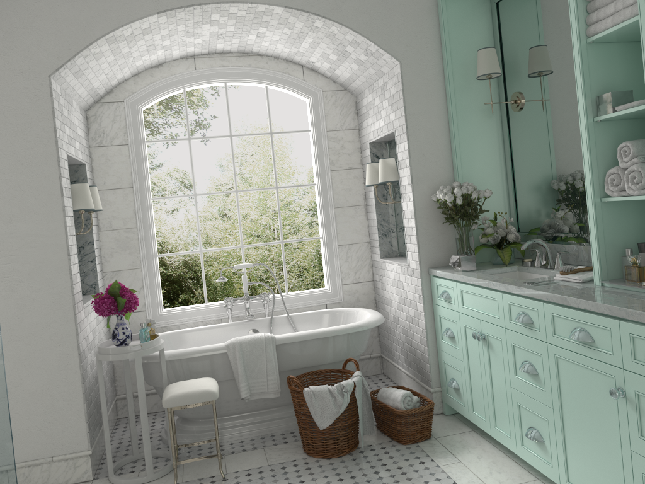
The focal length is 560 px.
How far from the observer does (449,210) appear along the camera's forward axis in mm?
4098

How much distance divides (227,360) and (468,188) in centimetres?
218

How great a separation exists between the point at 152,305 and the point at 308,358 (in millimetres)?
1631

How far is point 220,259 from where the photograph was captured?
10.2 m

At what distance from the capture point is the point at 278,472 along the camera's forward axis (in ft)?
11.9

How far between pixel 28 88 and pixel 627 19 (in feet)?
11.7

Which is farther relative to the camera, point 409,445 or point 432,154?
point 432,154

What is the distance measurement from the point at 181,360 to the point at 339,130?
8.57 ft

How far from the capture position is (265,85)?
17.4 ft

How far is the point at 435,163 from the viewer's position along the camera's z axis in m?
4.35

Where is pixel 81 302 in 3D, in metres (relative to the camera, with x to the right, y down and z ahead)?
(-1.71, 0.60, 3.97)

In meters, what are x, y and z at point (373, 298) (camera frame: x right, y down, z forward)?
(0.50, 0.79, 5.50)

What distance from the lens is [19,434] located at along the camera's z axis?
369 cm

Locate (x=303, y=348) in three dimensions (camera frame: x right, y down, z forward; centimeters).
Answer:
(-14, 99, 428)

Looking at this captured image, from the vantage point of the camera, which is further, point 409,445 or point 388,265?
point 388,265

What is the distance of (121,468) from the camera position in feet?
12.9

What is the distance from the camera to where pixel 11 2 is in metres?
3.70

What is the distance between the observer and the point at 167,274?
32.8 ft

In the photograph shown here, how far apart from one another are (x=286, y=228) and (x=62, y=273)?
6804 millimetres

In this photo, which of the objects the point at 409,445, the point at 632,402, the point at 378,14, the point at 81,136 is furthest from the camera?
the point at 81,136

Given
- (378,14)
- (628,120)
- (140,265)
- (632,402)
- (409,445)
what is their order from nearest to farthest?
(632,402) → (628,120) → (409,445) → (378,14) → (140,265)

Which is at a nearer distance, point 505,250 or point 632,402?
point 632,402

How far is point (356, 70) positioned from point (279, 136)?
5.67m
